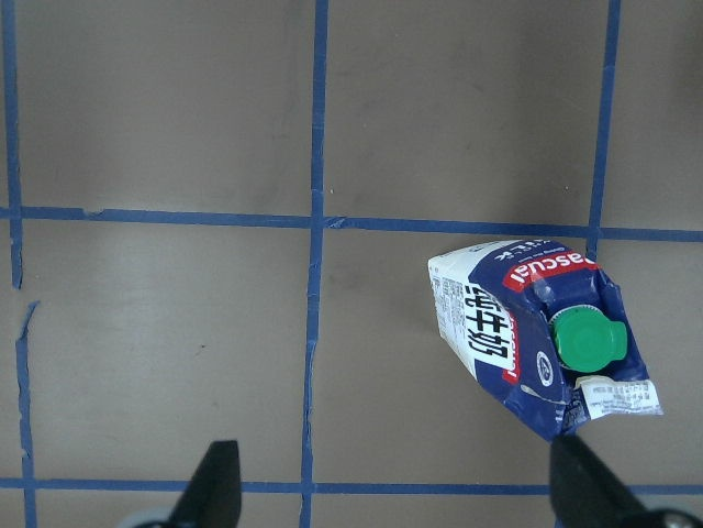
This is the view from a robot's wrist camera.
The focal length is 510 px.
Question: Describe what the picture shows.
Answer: A crumpled blue and white Pascual carton with a green cap lies on a brownish-grey surface marked with a grid of blue tape, with dark gripper fingers at the bottom edge.

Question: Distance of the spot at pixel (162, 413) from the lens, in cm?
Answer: 44.3

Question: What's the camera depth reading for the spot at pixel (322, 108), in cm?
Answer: 41.2

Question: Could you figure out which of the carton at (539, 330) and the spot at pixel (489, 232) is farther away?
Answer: spot at pixel (489, 232)

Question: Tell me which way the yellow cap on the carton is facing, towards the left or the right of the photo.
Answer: The cap on the carton is green, not yellow, and it faces towards the right.

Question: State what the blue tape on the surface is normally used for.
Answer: Masking or marking surfaces

